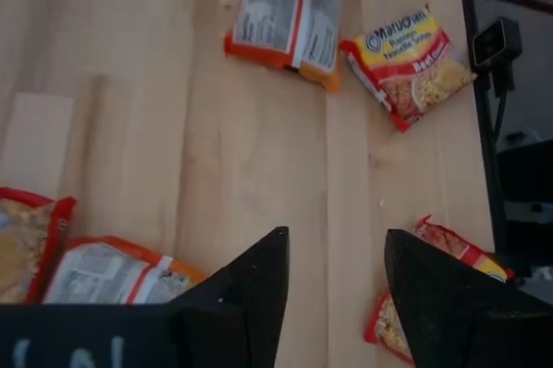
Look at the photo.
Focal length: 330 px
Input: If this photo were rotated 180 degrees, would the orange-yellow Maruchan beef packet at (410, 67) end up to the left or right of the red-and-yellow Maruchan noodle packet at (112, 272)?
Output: left
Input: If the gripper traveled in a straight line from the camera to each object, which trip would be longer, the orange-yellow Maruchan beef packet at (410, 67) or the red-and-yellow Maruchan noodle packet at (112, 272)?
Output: the orange-yellow Maruchan beef packet
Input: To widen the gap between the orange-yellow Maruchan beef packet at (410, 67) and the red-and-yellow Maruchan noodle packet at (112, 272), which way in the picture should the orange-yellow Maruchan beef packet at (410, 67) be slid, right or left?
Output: right
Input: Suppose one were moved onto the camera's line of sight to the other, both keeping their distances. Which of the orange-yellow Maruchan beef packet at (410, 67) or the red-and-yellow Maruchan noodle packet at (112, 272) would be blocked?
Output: the orange-yellow Maruchan beef packet
